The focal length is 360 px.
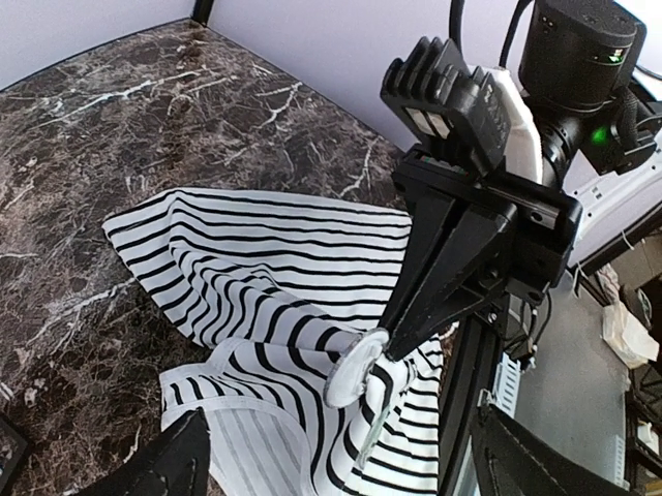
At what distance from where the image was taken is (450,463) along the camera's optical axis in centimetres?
32.1

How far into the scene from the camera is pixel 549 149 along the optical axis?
166 mm

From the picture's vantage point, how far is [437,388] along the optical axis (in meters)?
0.36

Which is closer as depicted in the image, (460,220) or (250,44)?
(460,220)

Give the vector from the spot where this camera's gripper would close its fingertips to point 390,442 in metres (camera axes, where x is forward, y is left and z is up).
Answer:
(0.212, -0.060, -0.136)

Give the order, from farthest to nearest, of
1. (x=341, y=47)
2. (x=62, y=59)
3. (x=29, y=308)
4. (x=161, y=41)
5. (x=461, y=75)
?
(x=341, y=47)
(x=161, y=41)
(x=62, y=59)
(x=29, y=308)
(x=461, y=75)

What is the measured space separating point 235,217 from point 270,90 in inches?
11.05

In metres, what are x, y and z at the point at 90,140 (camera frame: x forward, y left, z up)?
(0.349, 0.283, 0.128)

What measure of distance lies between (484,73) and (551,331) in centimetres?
57.7

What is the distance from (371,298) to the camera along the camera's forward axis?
39.7 centimetres

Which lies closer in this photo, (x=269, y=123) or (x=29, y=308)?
(x=29, y=308)

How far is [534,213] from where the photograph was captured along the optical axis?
0.487 feet

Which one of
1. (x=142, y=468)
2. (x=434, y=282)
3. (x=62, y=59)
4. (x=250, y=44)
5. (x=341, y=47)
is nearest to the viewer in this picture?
(x=142, y=468)

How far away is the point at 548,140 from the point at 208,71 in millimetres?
517

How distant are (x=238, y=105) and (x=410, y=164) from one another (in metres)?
0.39

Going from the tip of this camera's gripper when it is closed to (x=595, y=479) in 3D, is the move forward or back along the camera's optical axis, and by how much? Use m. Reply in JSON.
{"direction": "back", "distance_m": 0.047}

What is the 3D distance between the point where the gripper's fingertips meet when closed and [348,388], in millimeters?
54

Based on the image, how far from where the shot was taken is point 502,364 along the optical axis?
1.400ft

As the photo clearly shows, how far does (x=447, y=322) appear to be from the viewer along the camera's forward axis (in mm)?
177

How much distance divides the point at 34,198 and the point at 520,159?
16.45 inches

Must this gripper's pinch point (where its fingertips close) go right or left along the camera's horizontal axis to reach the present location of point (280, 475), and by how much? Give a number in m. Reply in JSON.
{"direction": "left", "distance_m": 0.039}

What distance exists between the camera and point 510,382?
16.32 inches

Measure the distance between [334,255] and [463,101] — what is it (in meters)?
0.32

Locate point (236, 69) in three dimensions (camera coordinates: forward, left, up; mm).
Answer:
(541, 152, 301)

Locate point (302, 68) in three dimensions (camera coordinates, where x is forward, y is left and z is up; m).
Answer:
(0.653, 0.047, 0.357)

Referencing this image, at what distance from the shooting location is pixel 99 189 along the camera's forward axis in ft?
1.06

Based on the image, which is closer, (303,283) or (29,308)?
(29,308)
